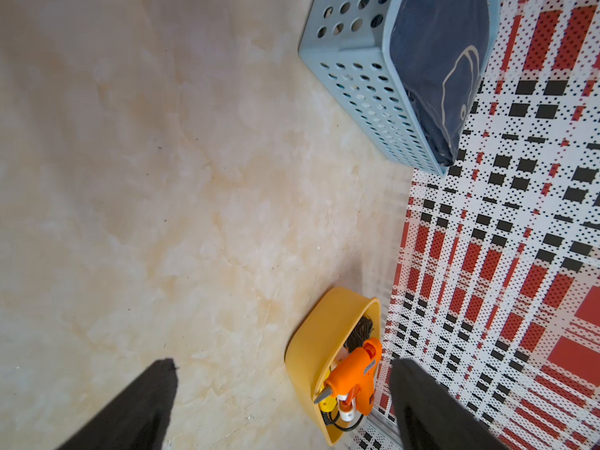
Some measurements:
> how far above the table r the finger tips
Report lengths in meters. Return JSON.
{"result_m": 0.129}
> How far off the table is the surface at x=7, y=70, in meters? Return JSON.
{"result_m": 0.000}
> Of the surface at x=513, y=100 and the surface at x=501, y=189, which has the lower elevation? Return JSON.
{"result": "surface at x=513, y=100"}
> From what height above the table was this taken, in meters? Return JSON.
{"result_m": 0.173}
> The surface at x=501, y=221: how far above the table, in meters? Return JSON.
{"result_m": 0.158}
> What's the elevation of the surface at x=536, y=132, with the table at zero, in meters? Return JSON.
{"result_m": 0.161}
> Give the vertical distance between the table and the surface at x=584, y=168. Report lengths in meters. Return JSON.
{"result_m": 0.228}
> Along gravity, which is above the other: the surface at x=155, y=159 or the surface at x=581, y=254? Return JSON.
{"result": "surface at x=581, y=254"}
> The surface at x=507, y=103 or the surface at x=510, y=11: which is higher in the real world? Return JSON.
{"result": "surface at x=507, y=103"}
